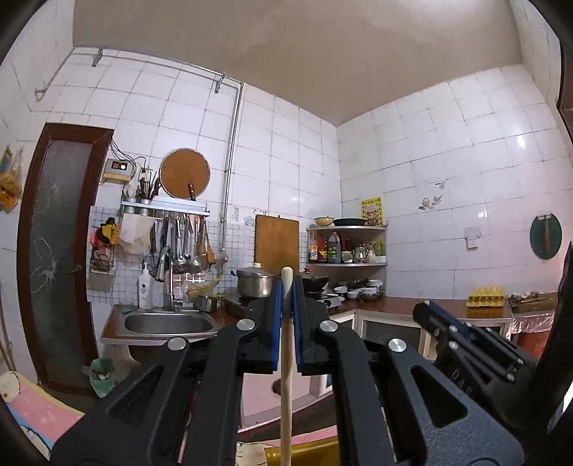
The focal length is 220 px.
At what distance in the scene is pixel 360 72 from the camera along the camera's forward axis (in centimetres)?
155.9

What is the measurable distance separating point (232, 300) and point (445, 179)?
6.115 feet

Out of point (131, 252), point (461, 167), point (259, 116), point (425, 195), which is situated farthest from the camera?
point (259, 116)

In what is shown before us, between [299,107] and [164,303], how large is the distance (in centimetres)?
225.1

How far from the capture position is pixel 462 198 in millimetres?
1348

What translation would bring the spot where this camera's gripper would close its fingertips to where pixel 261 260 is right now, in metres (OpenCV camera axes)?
(-0.183, 0.206, 1.525)

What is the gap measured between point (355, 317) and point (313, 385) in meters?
0.572

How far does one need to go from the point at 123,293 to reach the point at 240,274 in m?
0.777

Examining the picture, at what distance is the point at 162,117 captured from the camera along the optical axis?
1281 millimetres

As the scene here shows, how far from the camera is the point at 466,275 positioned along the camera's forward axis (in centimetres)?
126.5

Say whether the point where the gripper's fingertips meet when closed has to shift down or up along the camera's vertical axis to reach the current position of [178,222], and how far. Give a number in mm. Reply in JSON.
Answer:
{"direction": "up", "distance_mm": 69}

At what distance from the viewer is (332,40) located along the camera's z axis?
1219 millimetres

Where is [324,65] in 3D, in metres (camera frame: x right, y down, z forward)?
(0.328, -1.407, 1.516)

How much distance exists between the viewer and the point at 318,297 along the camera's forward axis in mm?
1406

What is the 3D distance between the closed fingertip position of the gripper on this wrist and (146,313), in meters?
1.239

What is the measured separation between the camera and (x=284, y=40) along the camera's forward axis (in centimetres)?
125.0

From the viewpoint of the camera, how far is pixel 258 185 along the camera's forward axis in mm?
1744

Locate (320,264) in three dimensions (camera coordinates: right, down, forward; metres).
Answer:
(0.293, 0.313, 1.881)

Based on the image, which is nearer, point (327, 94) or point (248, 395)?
point (248, 395)

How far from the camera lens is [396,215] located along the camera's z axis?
184.2 cm

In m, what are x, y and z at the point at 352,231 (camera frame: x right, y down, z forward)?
(0.590, 0.030, 1.927)

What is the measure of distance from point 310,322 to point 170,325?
3.549ft

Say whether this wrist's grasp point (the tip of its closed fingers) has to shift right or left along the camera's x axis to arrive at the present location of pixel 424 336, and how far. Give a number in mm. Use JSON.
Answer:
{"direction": "right", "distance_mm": 812}

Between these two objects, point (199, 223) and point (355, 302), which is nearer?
point (199, 223)

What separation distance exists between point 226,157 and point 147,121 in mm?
690

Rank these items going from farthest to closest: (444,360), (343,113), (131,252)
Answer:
(343,113)
(131,252)
(444,360)

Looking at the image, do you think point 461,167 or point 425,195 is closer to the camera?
point 461,167
